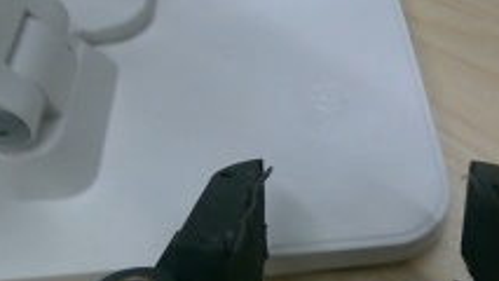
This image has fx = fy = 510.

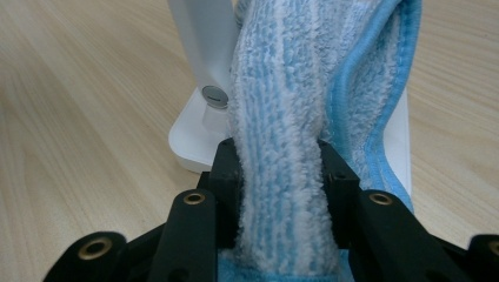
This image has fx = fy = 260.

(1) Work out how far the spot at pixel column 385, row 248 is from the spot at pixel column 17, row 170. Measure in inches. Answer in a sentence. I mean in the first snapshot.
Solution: The straight-line distance between the spot at pixel column 385, row 248 and the spot at pixel column 17, row 170 is 3.7 inches.
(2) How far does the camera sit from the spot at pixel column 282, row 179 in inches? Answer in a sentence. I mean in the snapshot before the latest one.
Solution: From where the picture was taken, the spot at pixel column 282, row 179 is about 4.4 inches away.
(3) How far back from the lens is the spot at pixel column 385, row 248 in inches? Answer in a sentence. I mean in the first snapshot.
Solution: The depth of the spot at pixel column 385, row 248 is 4.4 inches.
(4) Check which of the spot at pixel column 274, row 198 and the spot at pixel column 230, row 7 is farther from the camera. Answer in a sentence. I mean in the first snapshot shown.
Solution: Of the pair the spot at pixel column 274, row 198 and the spot at pixel column 230, row 7, the one farther out is the spot at pixel column 230, row 7.
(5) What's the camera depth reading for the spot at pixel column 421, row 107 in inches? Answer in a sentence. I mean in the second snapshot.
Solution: From the look of it, the spot at pixel column 421, row 107 is 6.3 inches from the camera.
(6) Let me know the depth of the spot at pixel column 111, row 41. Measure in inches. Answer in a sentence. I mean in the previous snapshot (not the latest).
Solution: The scene depth at the spot at pixel column 111, row 41 is 6.9 inches.
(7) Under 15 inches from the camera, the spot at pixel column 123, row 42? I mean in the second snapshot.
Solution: Yes
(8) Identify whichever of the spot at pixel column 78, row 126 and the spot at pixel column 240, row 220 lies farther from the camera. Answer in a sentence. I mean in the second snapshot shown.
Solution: Of the spot at pixel column 78, row 126 and the spot at pixel column 240, row 220, the one sitting further away is the spot at pixel column 78, row 126.
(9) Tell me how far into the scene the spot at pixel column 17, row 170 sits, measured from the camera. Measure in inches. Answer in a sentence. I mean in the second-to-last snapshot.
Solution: The spot at pixel column 17, row 170 is at a depth of 5.5 inches.
